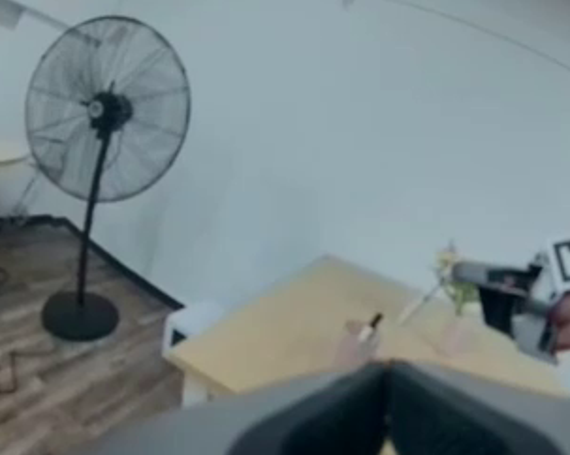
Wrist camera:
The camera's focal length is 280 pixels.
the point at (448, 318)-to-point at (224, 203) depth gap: 0.70 meters
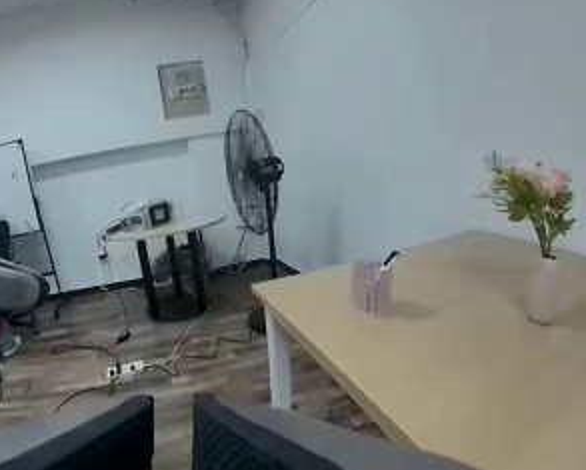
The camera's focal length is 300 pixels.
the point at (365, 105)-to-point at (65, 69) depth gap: 0.38 meters
